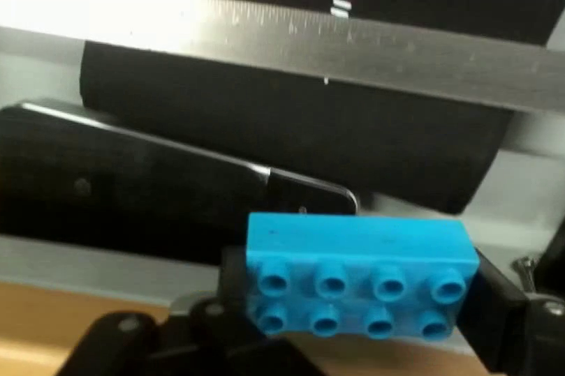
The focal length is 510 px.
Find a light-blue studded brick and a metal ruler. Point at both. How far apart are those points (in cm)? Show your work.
Light-blue studded brick: at (351, 274), depth: about 14.8 cm
Metal ruler: at (512, 75), depth: about 20.0 cm
Gap across the image: about 10.4 cm
Depth gap = 20.0 - 14.8 = 5.2 cm
Straight-line distance = sqrt(gap across the image^2 + depth gap^2) = sqrt(10.4^2 + 5.2^2) = 11.6 cm
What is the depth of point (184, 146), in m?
0.264
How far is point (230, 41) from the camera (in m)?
0.207
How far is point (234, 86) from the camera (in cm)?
25.7
